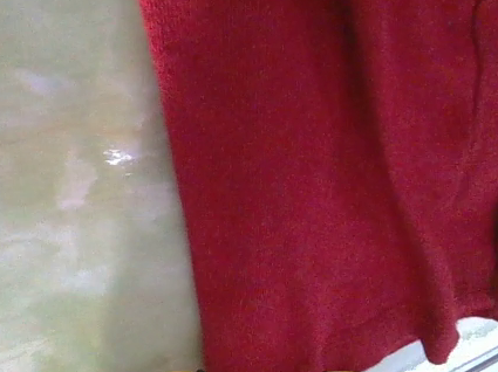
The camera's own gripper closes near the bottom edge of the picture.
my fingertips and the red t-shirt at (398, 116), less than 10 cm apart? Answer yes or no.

yes

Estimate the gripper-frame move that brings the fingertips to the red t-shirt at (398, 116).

right by 3.7 cm / up by 3.6 cm / forward by 5.8 cm

